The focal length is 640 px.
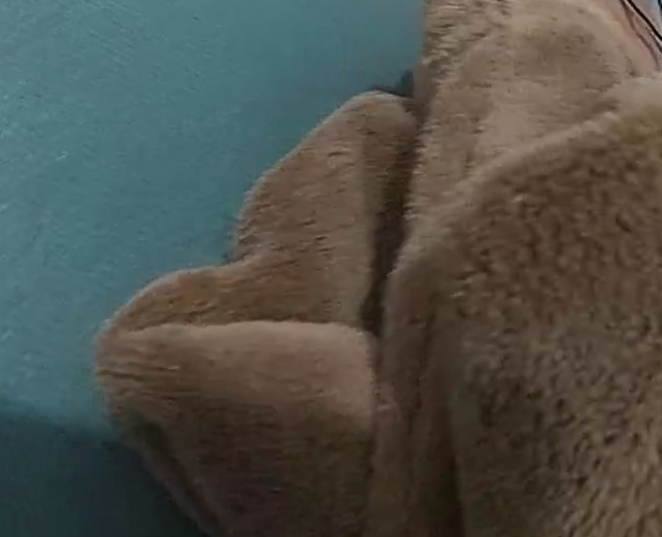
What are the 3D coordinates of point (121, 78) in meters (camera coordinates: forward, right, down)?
(0.131, -0.048, -0.043)

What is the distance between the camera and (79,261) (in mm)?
115

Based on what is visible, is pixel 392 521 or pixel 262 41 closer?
pixel 392 521

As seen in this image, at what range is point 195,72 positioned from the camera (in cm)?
14.6

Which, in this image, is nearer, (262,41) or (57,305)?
(57,305)

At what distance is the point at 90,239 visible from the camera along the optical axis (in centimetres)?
11.7

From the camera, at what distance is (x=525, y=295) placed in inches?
2.88

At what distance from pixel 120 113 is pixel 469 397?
98mm

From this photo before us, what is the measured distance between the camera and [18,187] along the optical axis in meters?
0.110

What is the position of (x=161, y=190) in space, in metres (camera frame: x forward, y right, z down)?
(0.132, -0.037, -0.018)

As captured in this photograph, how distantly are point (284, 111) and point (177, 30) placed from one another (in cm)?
3.6

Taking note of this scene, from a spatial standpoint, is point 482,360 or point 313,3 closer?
point 482,360

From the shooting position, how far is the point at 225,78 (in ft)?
0.498

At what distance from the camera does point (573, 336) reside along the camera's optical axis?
0.231 feet

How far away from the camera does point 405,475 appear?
0.080 metres

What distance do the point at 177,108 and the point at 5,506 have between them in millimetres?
90

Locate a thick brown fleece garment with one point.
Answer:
[566, 384]
